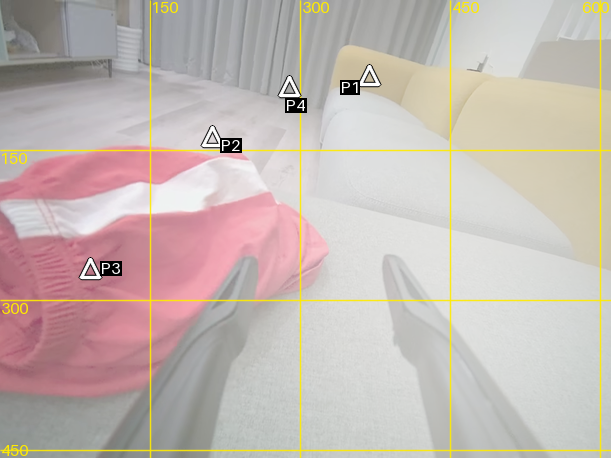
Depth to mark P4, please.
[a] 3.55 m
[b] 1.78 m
[a]

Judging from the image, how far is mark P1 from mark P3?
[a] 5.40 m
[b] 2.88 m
[b]

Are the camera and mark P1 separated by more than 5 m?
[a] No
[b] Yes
[a]

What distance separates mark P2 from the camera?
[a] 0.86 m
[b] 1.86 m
[b]

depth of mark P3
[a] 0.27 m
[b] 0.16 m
[b]

